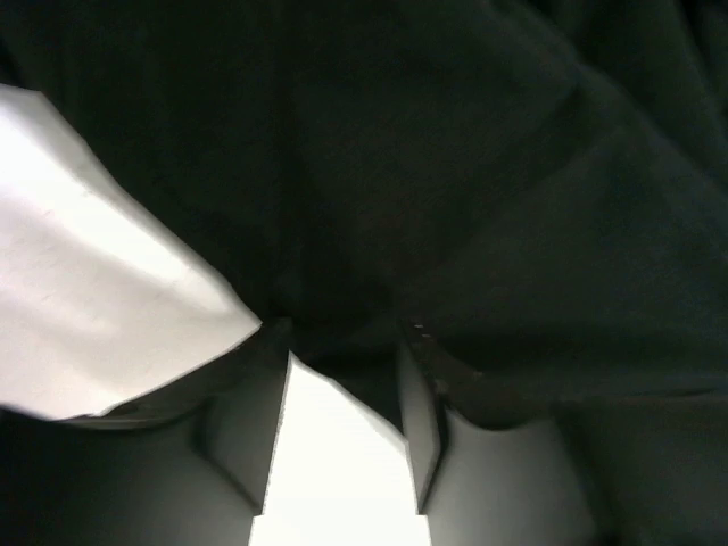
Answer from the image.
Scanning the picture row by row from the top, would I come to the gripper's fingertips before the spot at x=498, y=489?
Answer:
yes
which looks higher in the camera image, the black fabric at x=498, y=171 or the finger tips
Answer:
the black fabric at x=498, y=171
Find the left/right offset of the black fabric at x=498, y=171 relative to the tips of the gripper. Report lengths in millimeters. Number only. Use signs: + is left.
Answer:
-58
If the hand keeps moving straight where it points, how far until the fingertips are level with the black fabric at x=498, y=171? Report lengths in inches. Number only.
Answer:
2.4
